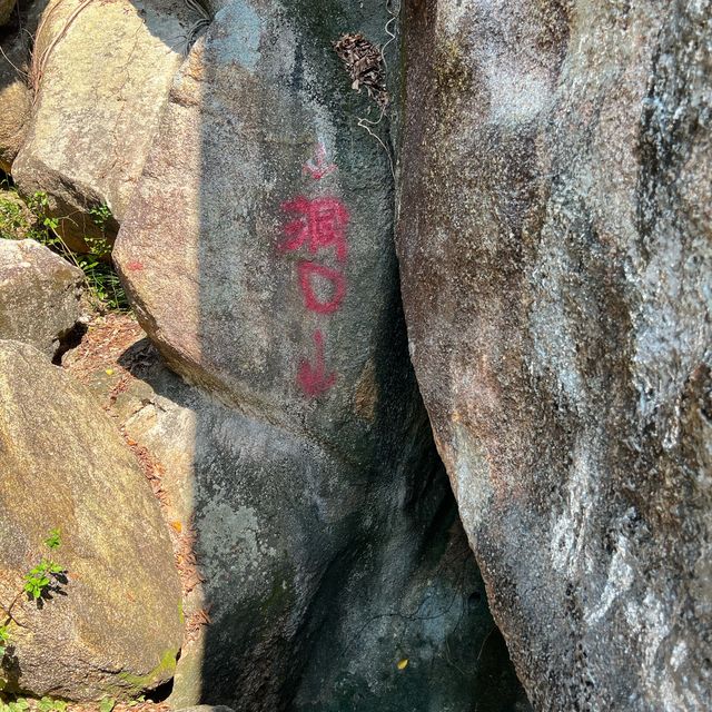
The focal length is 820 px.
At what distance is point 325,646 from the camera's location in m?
3.42

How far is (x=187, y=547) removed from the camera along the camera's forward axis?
3311 millimetres

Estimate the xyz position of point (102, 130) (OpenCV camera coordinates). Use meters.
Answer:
(-1.40, -1.25, 4.52)

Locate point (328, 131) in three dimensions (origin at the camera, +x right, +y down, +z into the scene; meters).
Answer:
(-0.11, -0.88, 3.19)

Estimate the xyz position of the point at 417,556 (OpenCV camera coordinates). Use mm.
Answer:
(268, 871, 3537)

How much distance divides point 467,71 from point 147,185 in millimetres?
1584

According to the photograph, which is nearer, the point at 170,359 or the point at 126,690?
the point at 126,690

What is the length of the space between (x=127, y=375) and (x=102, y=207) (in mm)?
1117

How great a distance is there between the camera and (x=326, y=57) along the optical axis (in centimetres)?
319

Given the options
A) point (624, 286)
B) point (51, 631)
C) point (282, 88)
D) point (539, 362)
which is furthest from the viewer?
point (282, 88)

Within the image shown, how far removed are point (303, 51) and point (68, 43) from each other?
2.25 m

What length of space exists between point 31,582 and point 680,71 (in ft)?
7.69

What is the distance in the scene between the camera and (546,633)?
1.90m

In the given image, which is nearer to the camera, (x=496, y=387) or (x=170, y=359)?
(x=496, y=387)

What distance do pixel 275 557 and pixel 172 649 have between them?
51cm

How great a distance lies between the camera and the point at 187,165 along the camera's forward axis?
325 cm

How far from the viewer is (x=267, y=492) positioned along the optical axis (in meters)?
3.32

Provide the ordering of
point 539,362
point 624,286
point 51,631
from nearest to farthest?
point 624,286 < point 539,362 < point 51,631

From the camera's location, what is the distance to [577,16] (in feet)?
5.99

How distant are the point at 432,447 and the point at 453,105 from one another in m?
1.63

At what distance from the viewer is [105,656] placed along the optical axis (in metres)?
2.82

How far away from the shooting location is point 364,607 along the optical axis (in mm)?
3475

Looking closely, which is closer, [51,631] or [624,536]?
[624,536]
